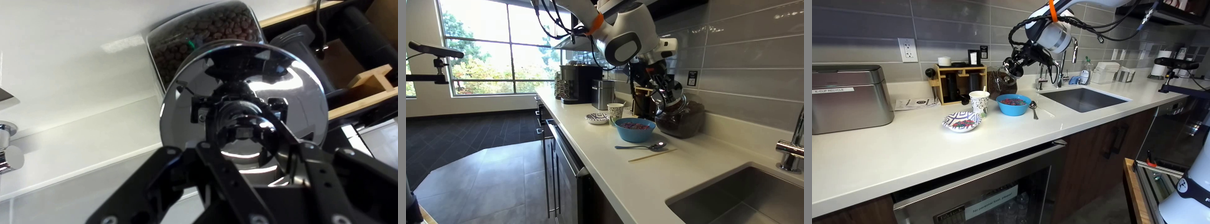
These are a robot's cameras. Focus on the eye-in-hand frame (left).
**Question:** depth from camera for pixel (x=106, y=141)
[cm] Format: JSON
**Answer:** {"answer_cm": 42.1}

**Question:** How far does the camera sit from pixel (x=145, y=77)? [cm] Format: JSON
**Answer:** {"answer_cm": 39.6}

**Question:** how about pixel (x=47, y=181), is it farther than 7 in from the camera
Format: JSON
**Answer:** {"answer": true}

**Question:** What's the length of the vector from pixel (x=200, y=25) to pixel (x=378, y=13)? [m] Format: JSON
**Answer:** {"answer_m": 0.366}

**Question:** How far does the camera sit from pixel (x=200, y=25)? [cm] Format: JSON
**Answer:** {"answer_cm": 25.8}

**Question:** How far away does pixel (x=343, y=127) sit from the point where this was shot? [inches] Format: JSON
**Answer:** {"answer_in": 12.6}

